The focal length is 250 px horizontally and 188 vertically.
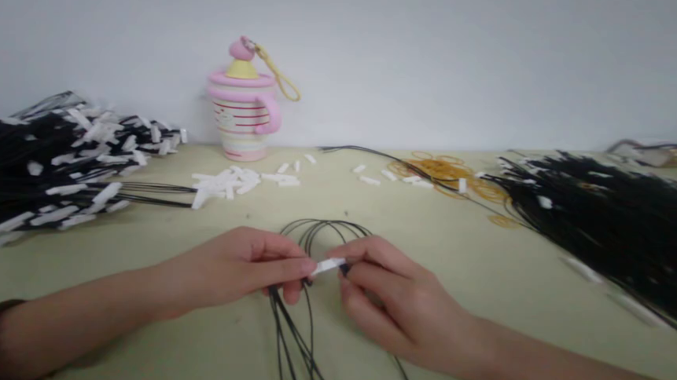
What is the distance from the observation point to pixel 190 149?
40.4cm

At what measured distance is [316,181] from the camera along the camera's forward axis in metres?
0.375

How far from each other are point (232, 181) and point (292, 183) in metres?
0.084

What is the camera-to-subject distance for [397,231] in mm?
314

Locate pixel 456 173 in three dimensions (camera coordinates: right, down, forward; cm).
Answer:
(20.9, -4.3, 47.7)

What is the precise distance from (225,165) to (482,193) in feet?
1.336

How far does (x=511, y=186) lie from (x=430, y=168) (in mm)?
128

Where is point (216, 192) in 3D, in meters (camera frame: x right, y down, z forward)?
(-0.157, 0.004, 0.306)

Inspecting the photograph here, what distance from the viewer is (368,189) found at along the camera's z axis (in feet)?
1.247

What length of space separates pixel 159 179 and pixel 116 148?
9.9 cm

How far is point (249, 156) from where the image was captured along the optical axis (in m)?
0.386

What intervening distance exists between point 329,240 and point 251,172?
0.587ft

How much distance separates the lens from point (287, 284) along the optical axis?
196mm

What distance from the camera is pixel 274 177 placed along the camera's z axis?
36.1 centimetres

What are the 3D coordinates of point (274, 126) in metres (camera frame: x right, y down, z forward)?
(-0.084, -0.111, 0.308)

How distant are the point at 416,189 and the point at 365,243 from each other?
235 mm

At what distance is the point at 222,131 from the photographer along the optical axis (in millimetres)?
342

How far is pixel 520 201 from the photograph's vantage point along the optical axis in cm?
42.2
